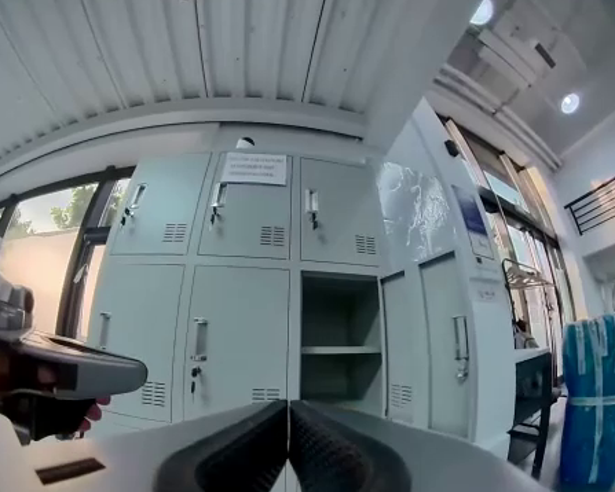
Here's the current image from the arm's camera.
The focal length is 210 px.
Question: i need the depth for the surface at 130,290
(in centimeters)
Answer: It's about 43.9 centimeters away.

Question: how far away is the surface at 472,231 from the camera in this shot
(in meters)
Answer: Looks like 1.479 meters.

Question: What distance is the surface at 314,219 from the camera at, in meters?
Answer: It's about 0.645 meters away.

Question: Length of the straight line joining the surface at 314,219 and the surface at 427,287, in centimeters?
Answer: ~36.9 centimeters

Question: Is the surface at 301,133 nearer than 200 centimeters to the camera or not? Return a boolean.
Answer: true

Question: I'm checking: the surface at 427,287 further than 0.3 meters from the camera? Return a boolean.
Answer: true

